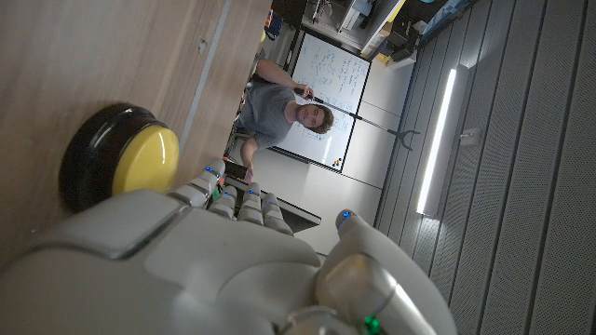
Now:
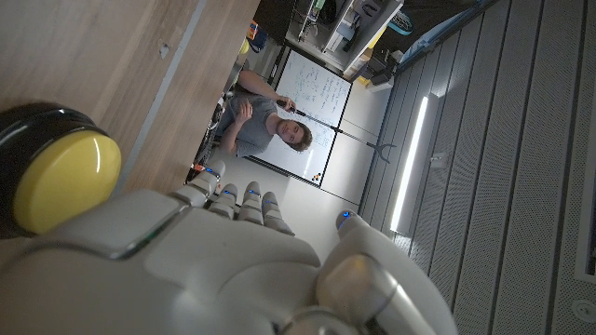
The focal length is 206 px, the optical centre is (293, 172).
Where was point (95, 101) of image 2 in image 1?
[154, 98]
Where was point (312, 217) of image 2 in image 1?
[334, 203]
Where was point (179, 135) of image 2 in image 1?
[213, 127]
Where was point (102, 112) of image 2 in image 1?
[159, 107]
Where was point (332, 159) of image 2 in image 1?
[353, 144]
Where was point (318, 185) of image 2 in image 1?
[339, 170]
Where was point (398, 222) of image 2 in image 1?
[425, 204]
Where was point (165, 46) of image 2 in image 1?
[202, 41]
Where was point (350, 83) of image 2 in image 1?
[369, 62]
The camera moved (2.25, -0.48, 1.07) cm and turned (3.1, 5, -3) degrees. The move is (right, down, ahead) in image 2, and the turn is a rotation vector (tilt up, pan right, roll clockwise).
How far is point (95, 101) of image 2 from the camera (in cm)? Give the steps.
In image 1: (154, 98)
Lens distortion: small, but non-square pixels can throw off triangulation
Estimated depth: about 17.3 cm
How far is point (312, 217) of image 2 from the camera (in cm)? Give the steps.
In image 1: (334, 203)
Lens distortion: small
With the camera's turn undone = (334, 203) rotated by (-3.1, -5, 3) degrees = (314, 216)
Shift in x = 314 - 312 = 2 px, too small to triangulate
Estimated depth: about 235.7 cm
